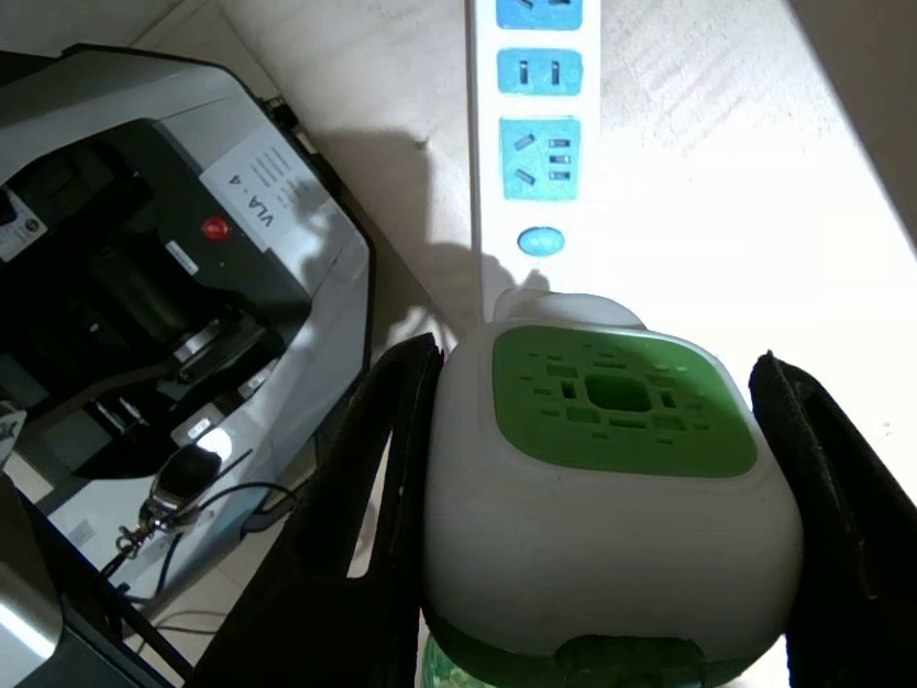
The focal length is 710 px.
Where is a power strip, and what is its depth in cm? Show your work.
Position in the image: (529, 121)
Endpoints: (471, 160), (590, 160)
Apparent size = 590 − 471 = 119 px
Physical size ≈ 5.1 cm
Depth = focal length × physical size ÷ apparent size = 710 × 5.1 ÷ 119 = 30.4 cm
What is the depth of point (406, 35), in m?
0.309
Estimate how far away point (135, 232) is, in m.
0.845
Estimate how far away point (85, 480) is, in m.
0.880
